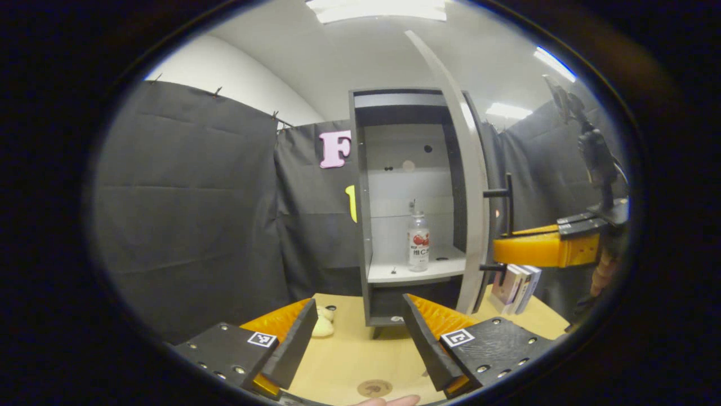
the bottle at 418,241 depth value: 56 cm
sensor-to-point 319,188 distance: 131 cm
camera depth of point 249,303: 85 cm
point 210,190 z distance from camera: 77 cm
